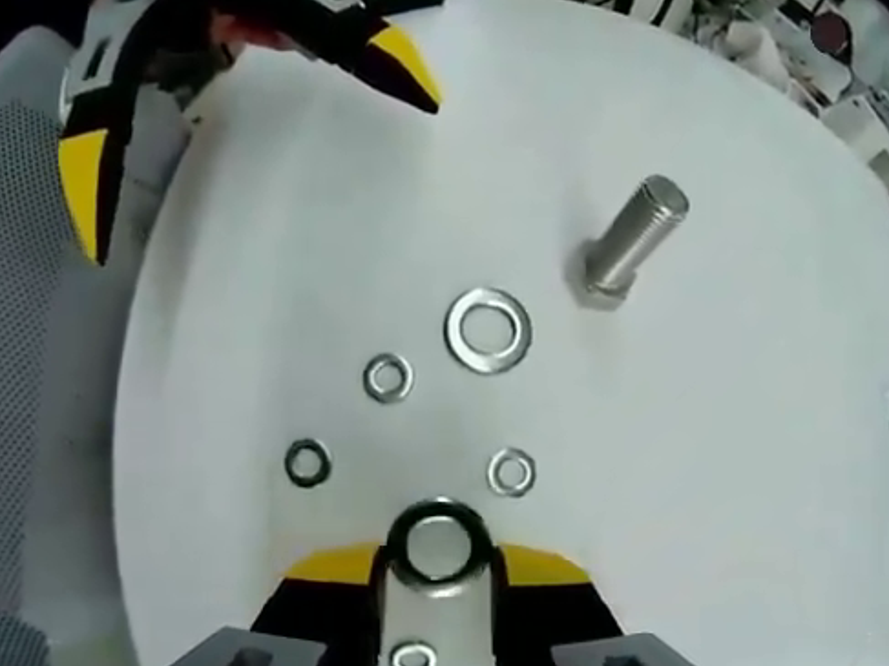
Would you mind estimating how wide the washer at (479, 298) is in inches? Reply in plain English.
It's about 1.4 inches across.
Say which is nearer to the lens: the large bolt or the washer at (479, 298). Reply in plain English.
Closer: the large bolt
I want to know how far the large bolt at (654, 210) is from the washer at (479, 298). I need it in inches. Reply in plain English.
Around 3.2 inches.
